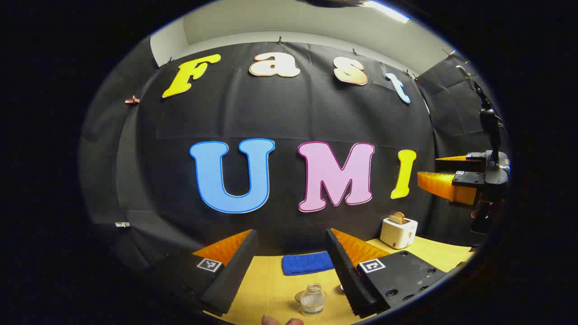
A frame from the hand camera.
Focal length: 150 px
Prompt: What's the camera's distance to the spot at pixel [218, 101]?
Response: ~49.9 centimetres

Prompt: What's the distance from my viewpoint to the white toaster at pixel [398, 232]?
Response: ~51.4 centimetres

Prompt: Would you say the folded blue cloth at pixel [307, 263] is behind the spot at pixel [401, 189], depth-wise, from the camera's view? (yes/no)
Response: No

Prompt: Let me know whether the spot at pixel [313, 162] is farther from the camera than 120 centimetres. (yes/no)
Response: No

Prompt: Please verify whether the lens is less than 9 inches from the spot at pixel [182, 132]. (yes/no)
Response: No

